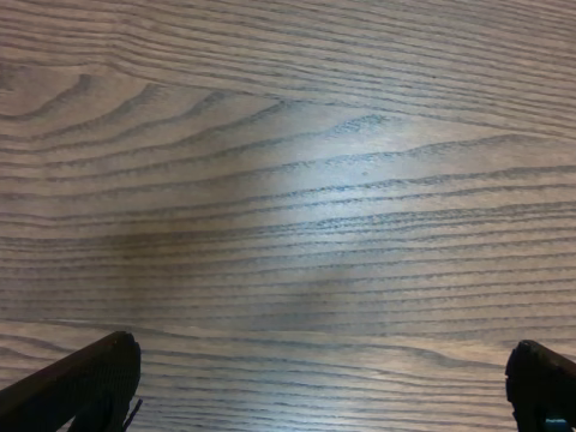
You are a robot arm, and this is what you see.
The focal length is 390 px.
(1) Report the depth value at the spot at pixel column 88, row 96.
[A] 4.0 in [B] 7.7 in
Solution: B
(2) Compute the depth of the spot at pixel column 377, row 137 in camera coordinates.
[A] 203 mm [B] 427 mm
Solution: A
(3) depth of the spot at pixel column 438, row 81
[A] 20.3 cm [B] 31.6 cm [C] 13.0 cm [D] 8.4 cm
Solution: A
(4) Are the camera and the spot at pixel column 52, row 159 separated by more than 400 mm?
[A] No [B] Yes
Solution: A
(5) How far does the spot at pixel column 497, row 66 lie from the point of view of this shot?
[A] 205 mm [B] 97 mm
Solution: A
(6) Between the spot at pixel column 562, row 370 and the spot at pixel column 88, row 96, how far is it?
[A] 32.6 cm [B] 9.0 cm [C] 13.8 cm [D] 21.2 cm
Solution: D
